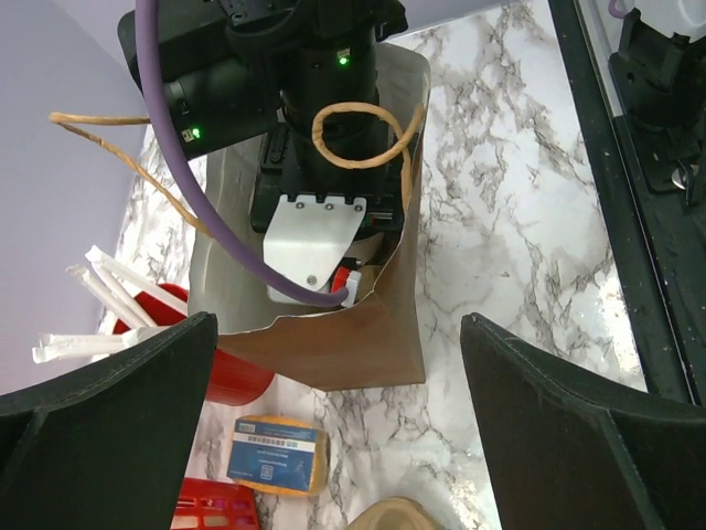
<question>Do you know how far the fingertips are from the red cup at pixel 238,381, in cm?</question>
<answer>36</answer>
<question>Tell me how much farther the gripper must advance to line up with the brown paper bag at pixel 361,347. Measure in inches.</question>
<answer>3</answer>
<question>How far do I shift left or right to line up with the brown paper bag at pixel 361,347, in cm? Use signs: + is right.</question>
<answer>+1</answer>
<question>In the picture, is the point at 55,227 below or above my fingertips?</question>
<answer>above</answer>
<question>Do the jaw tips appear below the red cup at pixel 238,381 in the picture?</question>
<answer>no</answer>
